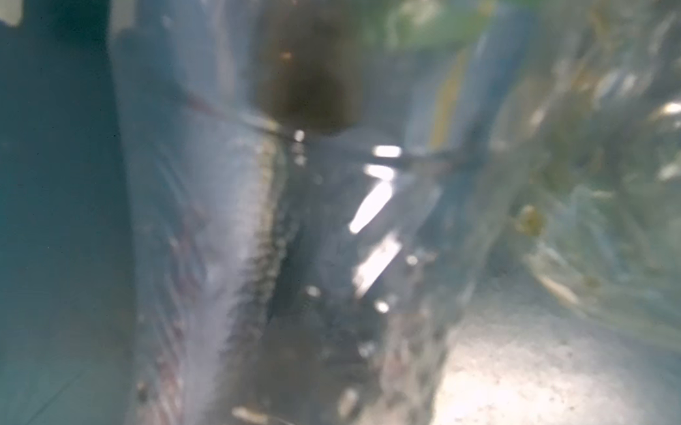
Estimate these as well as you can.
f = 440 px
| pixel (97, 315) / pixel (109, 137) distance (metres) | 0.045 |
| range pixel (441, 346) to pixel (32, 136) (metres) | 0.112 |
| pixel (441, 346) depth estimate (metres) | 0.115 |
